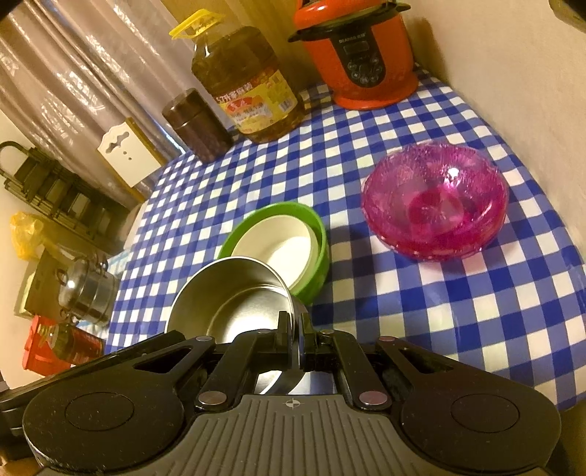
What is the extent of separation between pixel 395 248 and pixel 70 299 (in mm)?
1216

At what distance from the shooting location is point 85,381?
0.169ft

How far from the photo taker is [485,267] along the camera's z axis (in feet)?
0.847

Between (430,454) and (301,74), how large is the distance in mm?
784

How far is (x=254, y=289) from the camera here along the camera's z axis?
0.204 metres

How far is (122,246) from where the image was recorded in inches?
76.50

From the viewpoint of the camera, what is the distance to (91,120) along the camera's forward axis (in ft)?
4.499

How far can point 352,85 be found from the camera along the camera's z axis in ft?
1.505

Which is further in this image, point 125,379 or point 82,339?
point 82,339

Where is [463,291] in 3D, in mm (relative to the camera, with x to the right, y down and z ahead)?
(189, 42, 259)

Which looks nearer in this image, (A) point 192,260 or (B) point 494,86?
(B) point 494,86

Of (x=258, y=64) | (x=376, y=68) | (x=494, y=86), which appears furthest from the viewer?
(x=258, y=64)

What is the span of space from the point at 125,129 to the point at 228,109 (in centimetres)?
115.7

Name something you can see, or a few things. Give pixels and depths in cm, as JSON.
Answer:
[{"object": "white bowl", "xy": [278, 241], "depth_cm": 37.7}, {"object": "brown canister", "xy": [197, 124], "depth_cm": 60.5}, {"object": "big oil bottle", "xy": [249, 87], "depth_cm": 47.8}, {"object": "red pressure cooker", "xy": [359, 55], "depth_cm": 38.7}, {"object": "green bowl", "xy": [318, 238], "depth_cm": 30.7}]

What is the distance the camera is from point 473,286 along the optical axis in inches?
10.08

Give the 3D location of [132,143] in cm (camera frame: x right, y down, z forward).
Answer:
(-94.3, -64.7, 131.8)

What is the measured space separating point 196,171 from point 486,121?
0.707m

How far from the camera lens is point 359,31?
1.134ft
